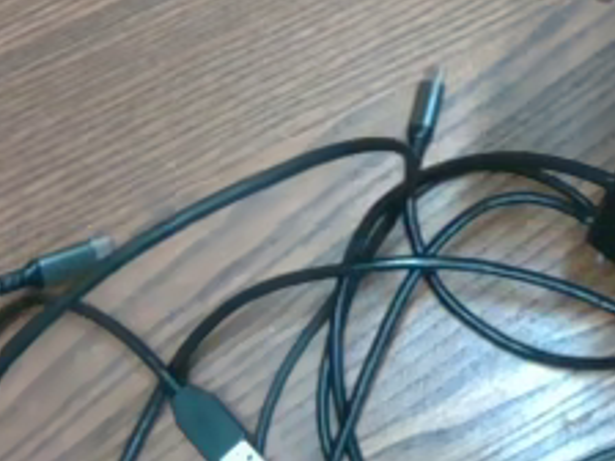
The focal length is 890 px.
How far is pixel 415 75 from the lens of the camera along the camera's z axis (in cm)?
37.3

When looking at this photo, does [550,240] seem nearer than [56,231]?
Yes

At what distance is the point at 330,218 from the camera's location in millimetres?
362

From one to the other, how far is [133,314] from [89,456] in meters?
0.055

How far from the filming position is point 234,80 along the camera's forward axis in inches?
15.21

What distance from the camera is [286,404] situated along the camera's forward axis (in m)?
0.343

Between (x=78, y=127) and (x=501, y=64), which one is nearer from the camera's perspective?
(x=501, y=64)

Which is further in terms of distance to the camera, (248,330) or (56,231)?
(56,231)

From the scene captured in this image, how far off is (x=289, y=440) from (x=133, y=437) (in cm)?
5.6

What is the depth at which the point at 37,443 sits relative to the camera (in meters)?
0.357

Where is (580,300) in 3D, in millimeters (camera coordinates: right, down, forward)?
(105, 27, 331)

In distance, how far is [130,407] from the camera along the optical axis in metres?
0.354

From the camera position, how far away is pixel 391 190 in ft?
1.172

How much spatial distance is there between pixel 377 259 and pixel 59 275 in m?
0.120

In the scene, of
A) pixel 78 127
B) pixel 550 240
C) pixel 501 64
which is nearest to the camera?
pixel 550 240

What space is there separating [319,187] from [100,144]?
90 millimetres

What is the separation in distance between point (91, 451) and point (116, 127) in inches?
5.03

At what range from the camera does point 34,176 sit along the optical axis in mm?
389

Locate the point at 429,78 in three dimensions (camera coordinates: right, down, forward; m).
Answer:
(0.051, -0.062, 0.369)

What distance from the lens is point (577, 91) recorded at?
0.358 metres

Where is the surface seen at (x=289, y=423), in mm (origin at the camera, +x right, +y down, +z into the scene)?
(-5, 72, 341)

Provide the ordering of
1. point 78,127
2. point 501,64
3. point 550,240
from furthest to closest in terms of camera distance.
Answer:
point 78,127 → point 501,64 → point 550,240

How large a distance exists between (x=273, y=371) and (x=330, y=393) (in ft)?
0.077
